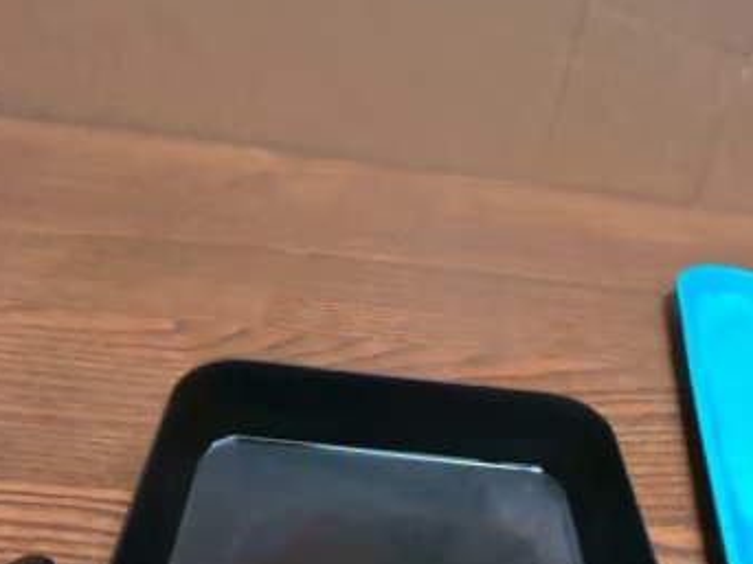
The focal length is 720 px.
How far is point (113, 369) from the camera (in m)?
0.350
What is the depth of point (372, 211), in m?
0.526
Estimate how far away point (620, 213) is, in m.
0.593
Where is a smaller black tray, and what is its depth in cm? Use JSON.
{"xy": [444, 455], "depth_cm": 32.9}
